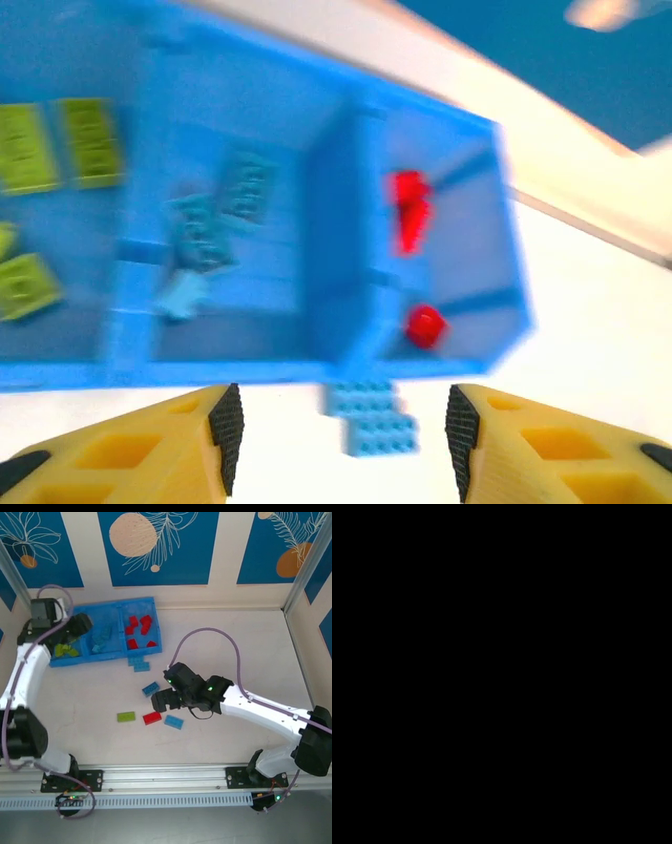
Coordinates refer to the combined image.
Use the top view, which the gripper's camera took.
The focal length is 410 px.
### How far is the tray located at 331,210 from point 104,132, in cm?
It's about 18.1cm.

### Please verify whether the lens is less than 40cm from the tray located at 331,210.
yes

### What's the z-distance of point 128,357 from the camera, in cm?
Its depth is about 21.8cm.

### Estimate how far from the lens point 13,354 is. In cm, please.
It's about 25.8cm away.

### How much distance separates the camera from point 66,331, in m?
About 0.274m from the camera.

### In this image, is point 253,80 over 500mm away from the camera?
no

